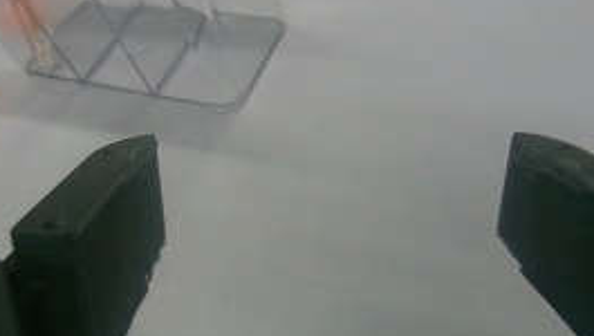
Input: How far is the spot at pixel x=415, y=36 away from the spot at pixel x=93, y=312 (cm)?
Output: 18.2 cm.
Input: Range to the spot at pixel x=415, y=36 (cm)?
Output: 21.3 cm.
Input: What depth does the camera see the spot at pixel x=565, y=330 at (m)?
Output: 0.136 m.
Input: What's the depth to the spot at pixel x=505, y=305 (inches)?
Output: 5.6 in.
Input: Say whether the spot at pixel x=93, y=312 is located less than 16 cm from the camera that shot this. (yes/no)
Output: Yes.
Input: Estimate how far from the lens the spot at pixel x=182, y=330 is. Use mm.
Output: 155 mm.
